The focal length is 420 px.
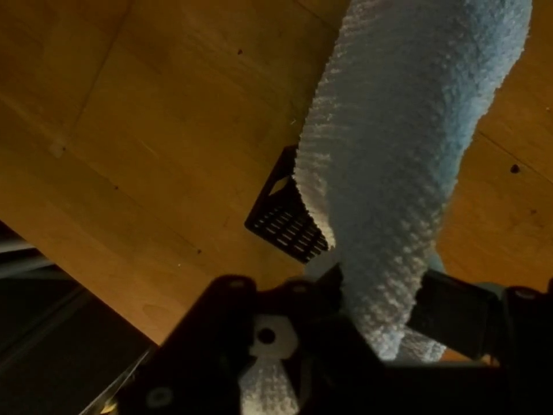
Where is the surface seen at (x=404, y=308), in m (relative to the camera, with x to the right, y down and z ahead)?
(0.039, 0.031, 0.127)

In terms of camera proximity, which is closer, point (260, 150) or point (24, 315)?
point (260, 150)

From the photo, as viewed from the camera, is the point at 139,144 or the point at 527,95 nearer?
the point at 527,95

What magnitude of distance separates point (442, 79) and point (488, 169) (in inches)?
13.31

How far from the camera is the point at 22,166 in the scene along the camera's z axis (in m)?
0.588

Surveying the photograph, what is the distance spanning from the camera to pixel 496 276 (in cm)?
44.8

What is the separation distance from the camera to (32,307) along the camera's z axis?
1103mm

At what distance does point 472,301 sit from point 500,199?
14.22 inches

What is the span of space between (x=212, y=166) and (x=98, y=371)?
912 millimetres

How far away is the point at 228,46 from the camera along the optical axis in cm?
47.6

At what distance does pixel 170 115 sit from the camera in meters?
0.512

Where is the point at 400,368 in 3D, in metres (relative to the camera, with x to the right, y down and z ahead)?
(0.027, 0.035, 0.091)

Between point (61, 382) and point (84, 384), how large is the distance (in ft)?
0.234

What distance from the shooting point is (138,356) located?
4.259 ft

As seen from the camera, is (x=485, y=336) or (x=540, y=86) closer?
(x=485, y=336)

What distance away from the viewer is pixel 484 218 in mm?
439

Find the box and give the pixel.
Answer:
(286, 227)

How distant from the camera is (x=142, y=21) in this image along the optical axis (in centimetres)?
49.8
